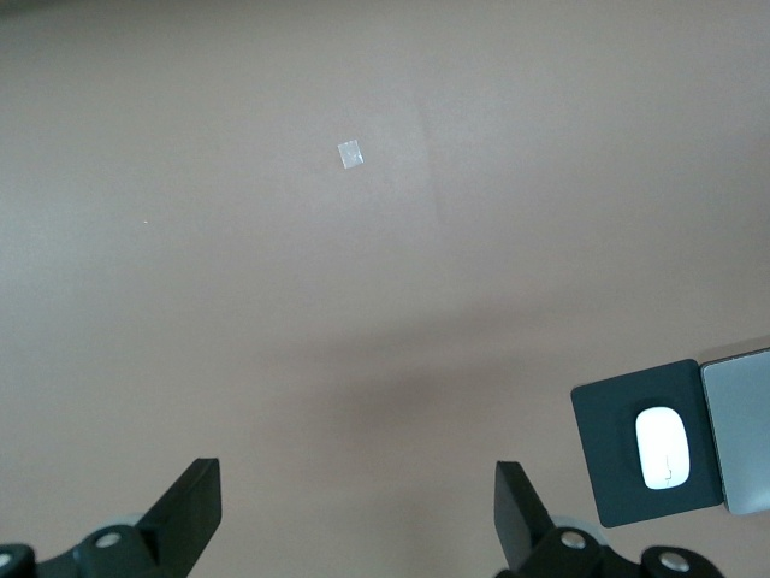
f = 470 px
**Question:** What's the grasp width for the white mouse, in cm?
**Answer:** approx. 5.8 centimetres

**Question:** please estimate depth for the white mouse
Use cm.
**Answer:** approx. 59.1 centimetres

